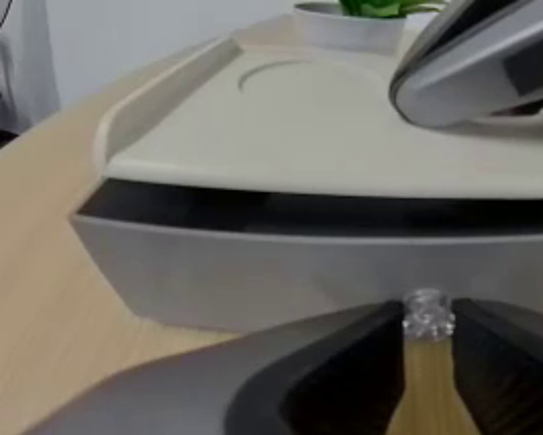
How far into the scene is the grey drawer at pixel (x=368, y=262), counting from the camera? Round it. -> That's 10 cm.
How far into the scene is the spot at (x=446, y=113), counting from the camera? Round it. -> That's 10 cm.
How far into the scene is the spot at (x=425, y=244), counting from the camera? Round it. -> That's 9 cm.
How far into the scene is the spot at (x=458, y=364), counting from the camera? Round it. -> That's 9 cm.
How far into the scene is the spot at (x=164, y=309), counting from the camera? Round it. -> That's 16 cm.
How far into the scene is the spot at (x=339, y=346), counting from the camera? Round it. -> That's 7 cm.
